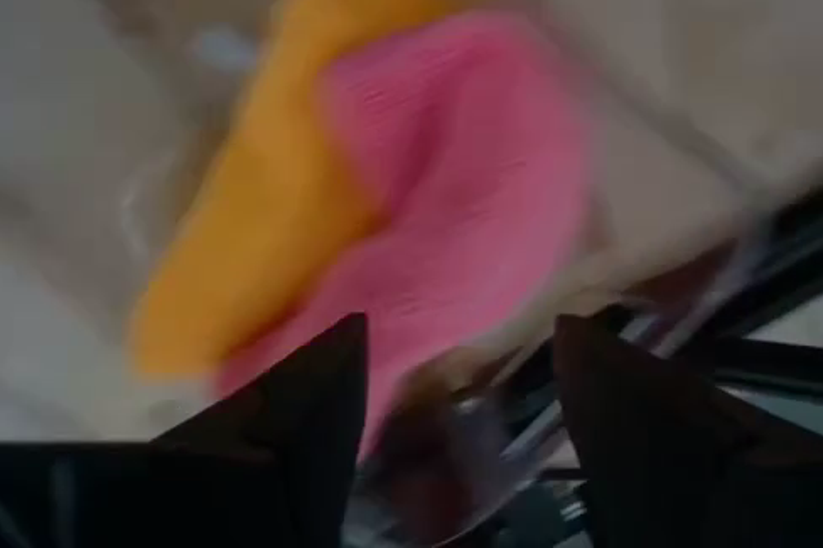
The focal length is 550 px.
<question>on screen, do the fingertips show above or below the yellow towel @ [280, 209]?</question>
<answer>Below</answer>
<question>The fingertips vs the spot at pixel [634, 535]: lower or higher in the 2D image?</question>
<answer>Higher</answer>
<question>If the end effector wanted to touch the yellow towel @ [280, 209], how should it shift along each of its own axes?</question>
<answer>Left: 2.2 in / up: 0.3 in / forward: 2.8 in</answer>
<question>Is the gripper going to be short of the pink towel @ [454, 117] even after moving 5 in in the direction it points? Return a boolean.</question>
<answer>False</answer>
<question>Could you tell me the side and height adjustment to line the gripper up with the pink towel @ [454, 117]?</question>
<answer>Left: 0.0 in / up: 1.4 in</answer>
